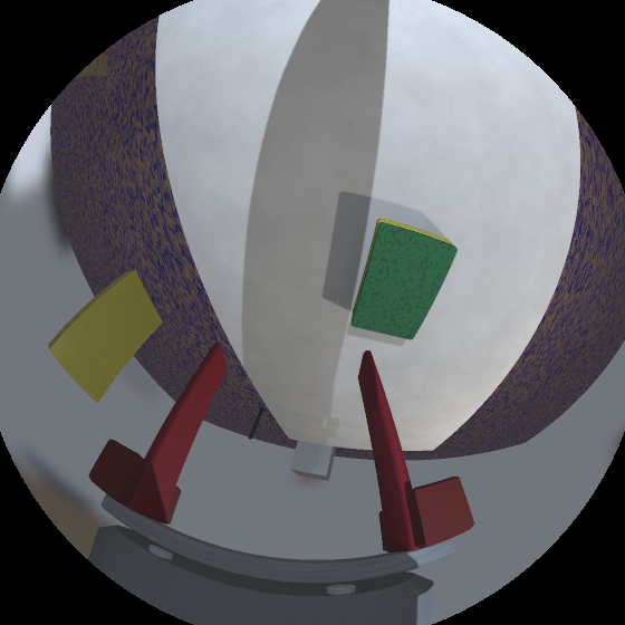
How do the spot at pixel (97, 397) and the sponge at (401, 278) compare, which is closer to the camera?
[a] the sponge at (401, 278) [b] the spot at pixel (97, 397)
a
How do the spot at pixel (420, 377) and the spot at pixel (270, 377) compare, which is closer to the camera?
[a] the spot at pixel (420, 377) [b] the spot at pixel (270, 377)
a
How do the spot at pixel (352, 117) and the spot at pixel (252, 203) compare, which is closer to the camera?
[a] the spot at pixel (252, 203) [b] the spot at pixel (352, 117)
b
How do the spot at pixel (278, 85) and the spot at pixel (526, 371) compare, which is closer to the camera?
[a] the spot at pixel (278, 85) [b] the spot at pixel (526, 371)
a
